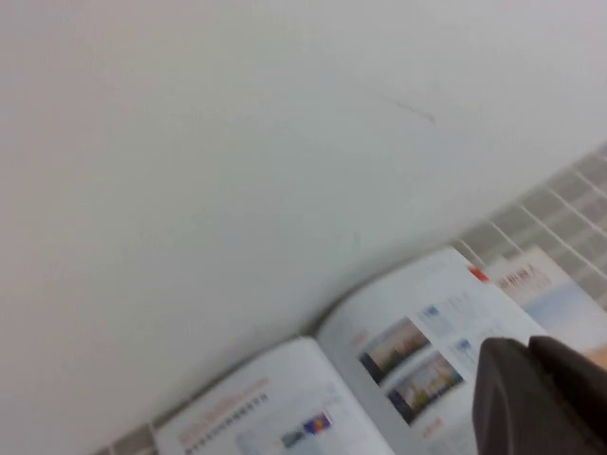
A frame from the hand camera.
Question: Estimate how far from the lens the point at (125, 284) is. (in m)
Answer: 0.483 m

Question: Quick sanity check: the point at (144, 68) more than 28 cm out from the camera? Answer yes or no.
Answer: yes

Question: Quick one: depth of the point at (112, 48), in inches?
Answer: 13.5 in

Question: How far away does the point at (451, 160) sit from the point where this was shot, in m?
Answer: 0.618 m

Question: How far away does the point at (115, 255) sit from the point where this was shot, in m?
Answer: 0.455 m

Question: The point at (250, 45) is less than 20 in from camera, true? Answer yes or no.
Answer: yes

